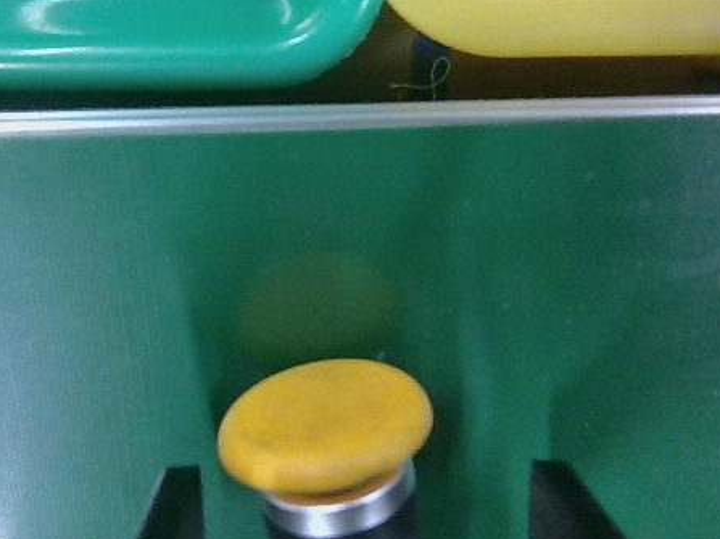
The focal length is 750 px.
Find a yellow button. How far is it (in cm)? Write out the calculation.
Location: (331, 427)
Opposite edges: (219, 449), (429, 407)
Span in the image = sqrt((429 - 219)**2 + (449 - 407)**2) = 214 px
True span ~ 4.0 cm
Distance from the camera = focal length * true span / span in the image = 750 * 4.0 / 214 = 14.0 cm
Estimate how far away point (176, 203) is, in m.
0.14
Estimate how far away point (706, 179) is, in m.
0.14
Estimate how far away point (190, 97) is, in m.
0.18
